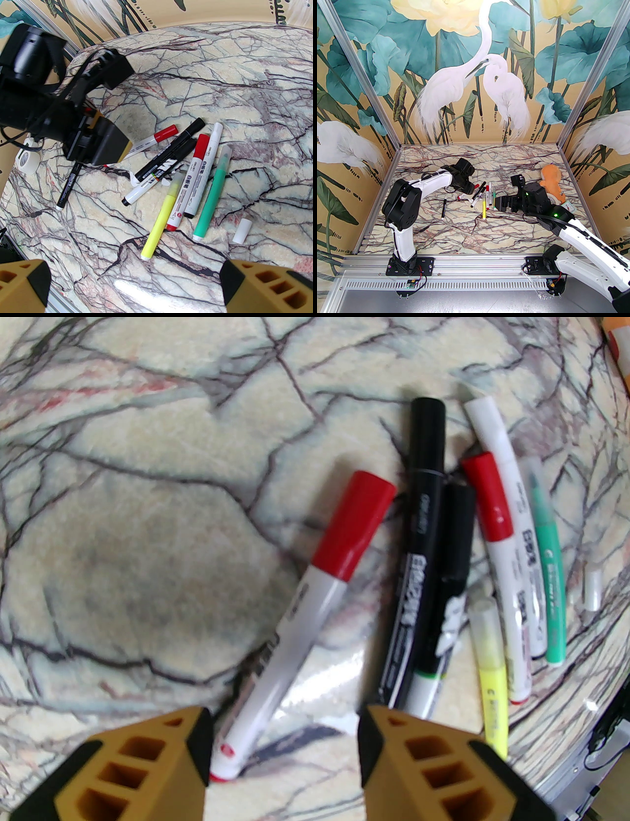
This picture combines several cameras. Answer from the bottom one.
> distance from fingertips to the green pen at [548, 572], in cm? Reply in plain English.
The Euclidean distance from the gripper fingertips to the green pen at [548, 572] is 15.6 cm.
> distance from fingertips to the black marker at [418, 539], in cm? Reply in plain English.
The Euclidean distance from the gripper fingertips to the black marker at [418, 539] is 7.9 cm.
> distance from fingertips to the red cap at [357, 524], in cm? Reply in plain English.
The Euclidean distance from the gripper fingertips to the red cap at [357, 524] is 6.7 cm.
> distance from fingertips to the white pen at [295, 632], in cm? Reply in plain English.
The Euclidean distance from the gripper fingertips to the white pen at [295, 632] is 3.1 cm.
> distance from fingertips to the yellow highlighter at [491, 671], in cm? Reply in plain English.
The Euclidean distance from the gripper fingertips to the yellow highlighter at [491, 671] is 11.4 cm.
